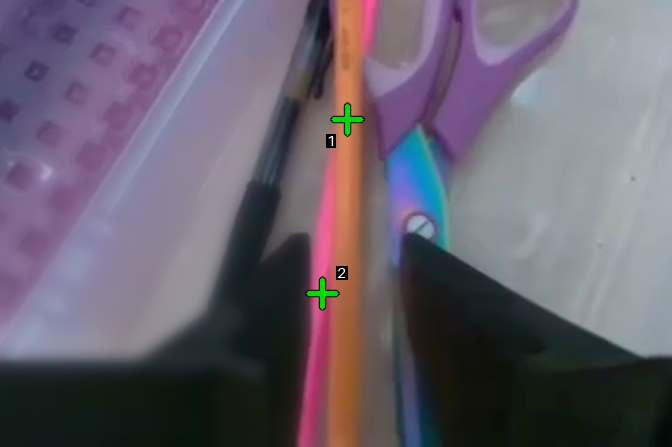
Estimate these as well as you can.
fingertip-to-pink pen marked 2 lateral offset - 0.7 centimetres to the left
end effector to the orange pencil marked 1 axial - 4.0 centimetres
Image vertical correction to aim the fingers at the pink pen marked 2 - down
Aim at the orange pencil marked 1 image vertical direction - up
